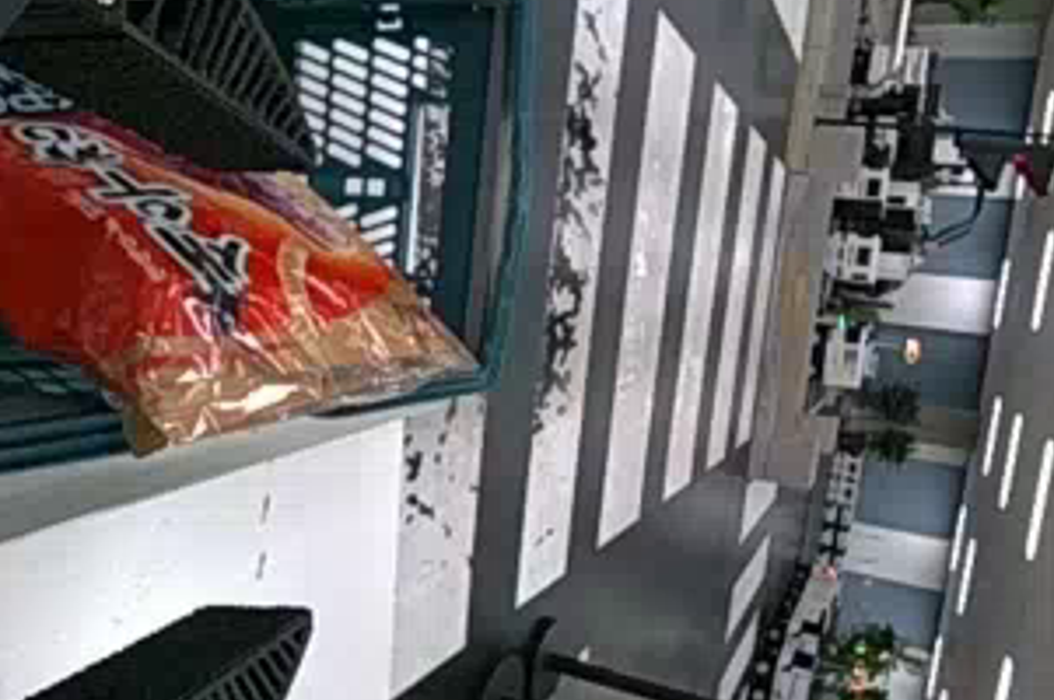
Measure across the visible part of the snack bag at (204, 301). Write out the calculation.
Physical size: about 12.5 cm
Opposite edges: (5, 119), (320, 407)
Size in pixels = sqrt((320 - 5)^2 + (407 - 119)^2) = 427 px
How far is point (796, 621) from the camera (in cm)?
962.2
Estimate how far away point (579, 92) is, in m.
2.455
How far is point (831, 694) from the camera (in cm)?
928.7
